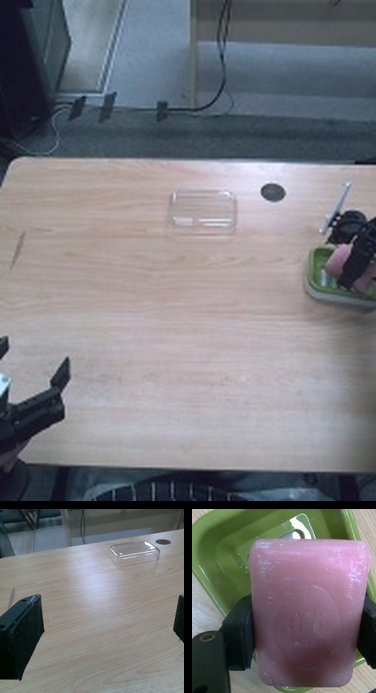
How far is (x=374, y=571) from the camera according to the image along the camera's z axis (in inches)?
5.38

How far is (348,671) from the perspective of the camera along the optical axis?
78 mm

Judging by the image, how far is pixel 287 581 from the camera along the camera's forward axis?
2.64 inches

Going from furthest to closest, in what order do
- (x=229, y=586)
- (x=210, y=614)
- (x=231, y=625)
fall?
(x=210, y=614) > (x=229, y=586) > (x=231, y=625)

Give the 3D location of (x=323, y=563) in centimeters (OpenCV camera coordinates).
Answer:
(1.5, -1.5, 6.4)

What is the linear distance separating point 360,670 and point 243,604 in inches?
5.79

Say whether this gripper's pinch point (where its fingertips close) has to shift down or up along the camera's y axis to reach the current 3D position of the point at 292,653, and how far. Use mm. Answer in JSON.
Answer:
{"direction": "down", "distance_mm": 18}

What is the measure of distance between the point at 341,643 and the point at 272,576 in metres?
0.043

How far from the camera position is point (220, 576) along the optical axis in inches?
4.17

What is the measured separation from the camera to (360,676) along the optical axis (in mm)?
170

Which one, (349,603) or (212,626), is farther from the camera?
(212,626)

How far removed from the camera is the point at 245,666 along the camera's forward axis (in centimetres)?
7.3

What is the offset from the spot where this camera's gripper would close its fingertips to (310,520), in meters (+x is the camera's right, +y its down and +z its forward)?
(0.004, -0.064, 0.006)

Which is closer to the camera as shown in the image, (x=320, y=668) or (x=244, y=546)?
(x=320, y=668)

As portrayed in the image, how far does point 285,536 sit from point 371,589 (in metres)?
0.069

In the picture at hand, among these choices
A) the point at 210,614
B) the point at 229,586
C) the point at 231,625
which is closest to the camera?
the point at 231,625

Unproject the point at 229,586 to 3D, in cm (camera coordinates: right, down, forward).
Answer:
(-3.6, -1.0, 11.4)

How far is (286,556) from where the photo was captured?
0.210 feet

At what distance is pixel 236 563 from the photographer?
0.119m

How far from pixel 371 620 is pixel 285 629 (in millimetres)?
38

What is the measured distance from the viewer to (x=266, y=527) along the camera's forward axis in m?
0.116

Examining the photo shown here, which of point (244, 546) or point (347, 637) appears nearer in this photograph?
point (347, 637)

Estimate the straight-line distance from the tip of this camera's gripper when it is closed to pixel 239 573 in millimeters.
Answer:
55

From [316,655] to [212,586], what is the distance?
0.215ft

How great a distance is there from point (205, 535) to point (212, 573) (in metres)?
0.021

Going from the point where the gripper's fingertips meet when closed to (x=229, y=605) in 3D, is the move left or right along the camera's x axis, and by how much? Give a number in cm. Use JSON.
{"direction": "left", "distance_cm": 4.7}

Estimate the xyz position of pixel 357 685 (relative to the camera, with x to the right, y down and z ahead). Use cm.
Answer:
(7.8, 9.1, 17.3)
